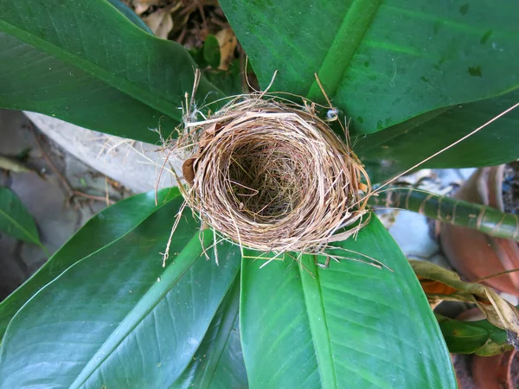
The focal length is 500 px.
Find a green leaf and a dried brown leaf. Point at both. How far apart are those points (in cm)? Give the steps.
Green leaf: pixel (473, 337), depth ≈ 38.6 cm
Dried brown leaf: pixel (227, 47), depth ≈ 54.9 cm
Gap in the image plane ≈ 33.8 cm
Depth gap = 54.9 - 38.6 = 16.3 cm
Straight-line distance = √(gap in the image plane² + depth gap²) = √(33.8² + 16.3²) = 37.5 cm
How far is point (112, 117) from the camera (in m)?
0.359
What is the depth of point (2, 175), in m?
0.664
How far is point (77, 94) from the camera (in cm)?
34.2
